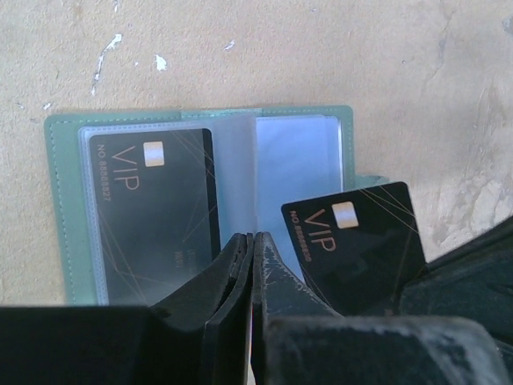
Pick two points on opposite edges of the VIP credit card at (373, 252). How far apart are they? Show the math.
Real size ≈ 5.0 cm
Edge pixels: (301, 266), (420, 243)
Size in pixels = √((420 − 301)² + (266 − 243)²) = 121 px
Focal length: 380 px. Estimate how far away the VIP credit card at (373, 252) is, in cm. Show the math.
Distance = focal length × real size ÷ size in pixels = 380 × 5.0 ÷ 121 = 15.7 cm
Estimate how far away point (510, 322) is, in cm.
14.0
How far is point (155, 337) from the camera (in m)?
0.04
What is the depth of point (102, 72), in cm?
17.0
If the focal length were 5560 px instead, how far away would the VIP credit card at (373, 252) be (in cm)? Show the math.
Distance = focal length × real size ÷ size in pixels = 5560 × 5.0 ÷ 121 = 229.8 cm
